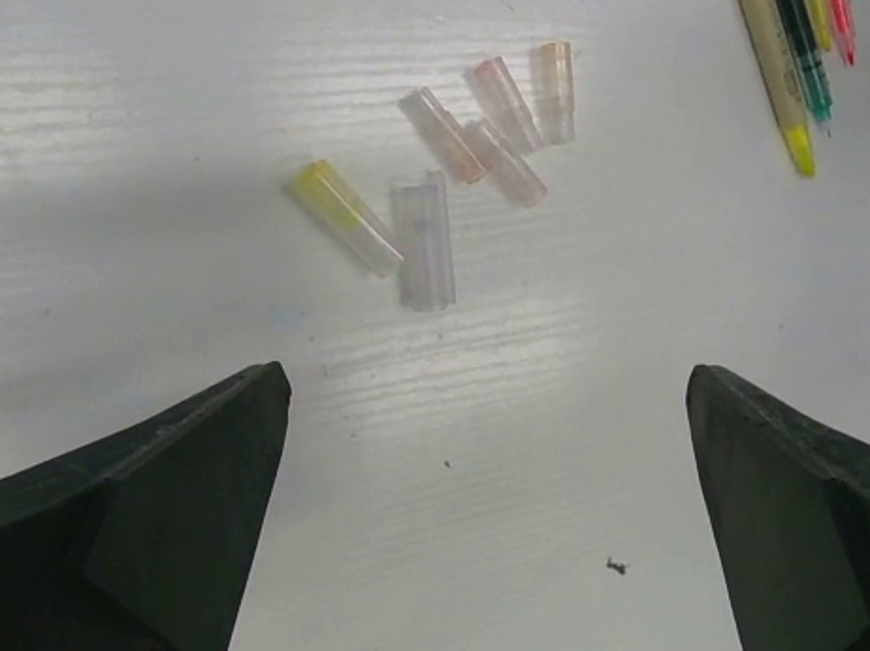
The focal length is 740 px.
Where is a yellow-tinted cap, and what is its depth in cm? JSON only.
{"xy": [345, 217], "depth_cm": 22.5}
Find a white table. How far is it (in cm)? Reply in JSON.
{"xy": [153, 4], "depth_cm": 19.3}
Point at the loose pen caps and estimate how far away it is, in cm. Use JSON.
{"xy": [483, 145], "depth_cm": 24.2}
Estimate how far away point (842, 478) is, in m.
0.087
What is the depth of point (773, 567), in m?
0.105
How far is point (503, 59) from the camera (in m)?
0.242
